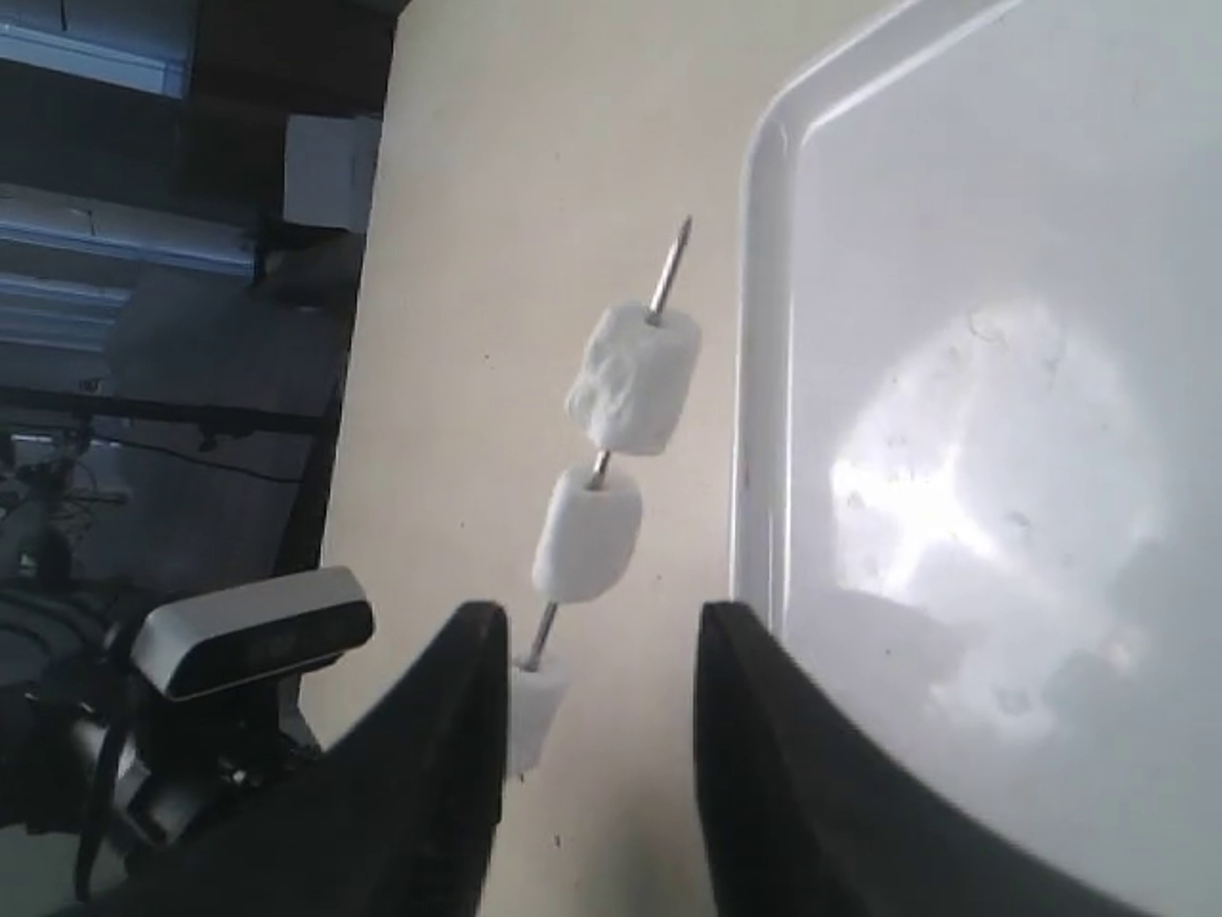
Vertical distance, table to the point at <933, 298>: 0.000 m.
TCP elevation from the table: 0.129 m.
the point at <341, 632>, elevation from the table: 0.113 m.
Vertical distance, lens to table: 0.186 m.
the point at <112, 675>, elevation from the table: 0.181 m.
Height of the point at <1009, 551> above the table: 0.000 m.
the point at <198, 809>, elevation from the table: 0.151 m.
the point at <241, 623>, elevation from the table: 0.148 m.
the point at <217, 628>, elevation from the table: 0.155 m.
